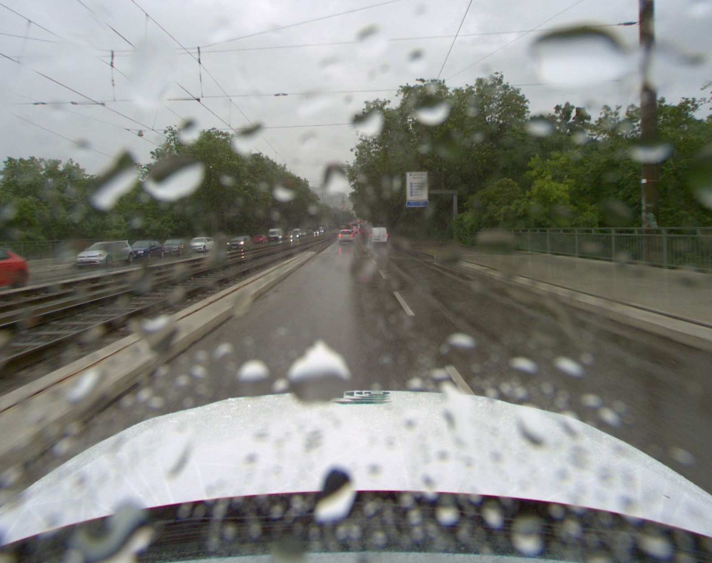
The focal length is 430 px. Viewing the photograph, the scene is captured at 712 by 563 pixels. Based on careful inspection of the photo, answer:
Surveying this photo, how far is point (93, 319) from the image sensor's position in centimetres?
775

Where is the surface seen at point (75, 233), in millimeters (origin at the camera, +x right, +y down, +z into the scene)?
(-46868, -8141, 71345)

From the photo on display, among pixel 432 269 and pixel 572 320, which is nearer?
pixel 572 320

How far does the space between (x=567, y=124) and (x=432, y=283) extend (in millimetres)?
18790

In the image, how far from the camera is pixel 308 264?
19570 mm

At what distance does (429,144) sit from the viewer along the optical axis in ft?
131

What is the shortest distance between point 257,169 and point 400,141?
3969 cm

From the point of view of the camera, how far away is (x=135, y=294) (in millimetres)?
10206

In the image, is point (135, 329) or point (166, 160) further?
point (166, 160)

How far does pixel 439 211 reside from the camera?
133 feet

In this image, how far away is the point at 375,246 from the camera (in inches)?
1532

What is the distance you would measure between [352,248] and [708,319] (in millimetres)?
42778

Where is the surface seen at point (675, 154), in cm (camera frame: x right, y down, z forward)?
(1505, -596, 2016)

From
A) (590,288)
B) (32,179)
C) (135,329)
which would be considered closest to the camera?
(135,329)

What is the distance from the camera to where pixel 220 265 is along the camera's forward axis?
18.7 m

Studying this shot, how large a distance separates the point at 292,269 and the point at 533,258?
12.5 meters

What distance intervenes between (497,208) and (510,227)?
303 centimetres

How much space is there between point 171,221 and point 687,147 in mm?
49445

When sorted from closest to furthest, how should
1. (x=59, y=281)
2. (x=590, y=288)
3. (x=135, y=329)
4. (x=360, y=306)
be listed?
(x=135, y=329), (x=360, y=306), (x=590, y=288), (x=59, y=281)

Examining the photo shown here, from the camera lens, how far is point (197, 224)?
5702cm

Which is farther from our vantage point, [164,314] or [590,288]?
[590,288]

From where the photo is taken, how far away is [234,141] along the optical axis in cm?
6905

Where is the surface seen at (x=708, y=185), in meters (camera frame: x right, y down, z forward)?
(15.70, -4.29, 19.29)
